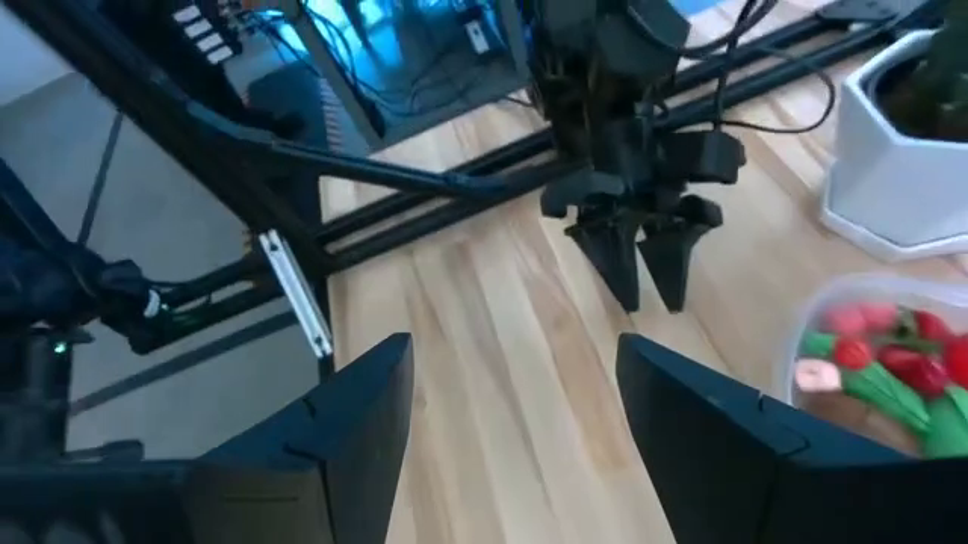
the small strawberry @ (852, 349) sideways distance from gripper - right 27.0 centimeters
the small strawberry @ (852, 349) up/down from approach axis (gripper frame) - down 12.8 centimeters
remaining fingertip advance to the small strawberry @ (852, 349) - 22.9 centimeters
